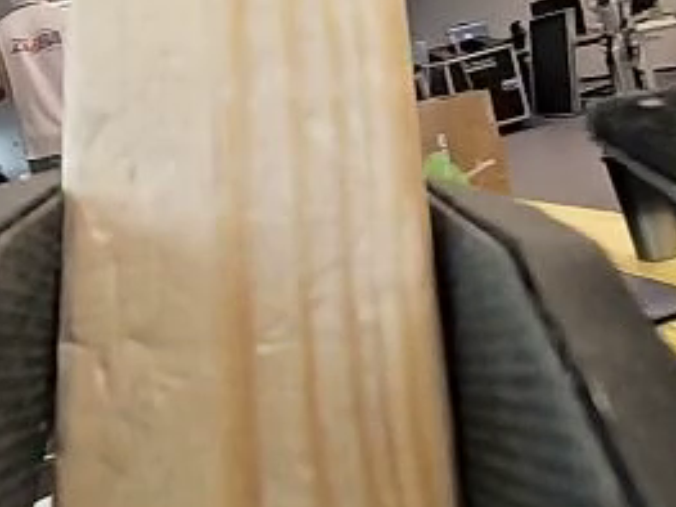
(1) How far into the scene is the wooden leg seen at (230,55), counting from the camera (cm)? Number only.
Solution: 8.0
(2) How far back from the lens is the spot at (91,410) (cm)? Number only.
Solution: 7.5
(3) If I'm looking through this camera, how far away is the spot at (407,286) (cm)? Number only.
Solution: 7.7
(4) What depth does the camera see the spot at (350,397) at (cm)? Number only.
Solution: 7.6
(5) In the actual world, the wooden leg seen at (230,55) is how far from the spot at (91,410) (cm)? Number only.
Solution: 3.8
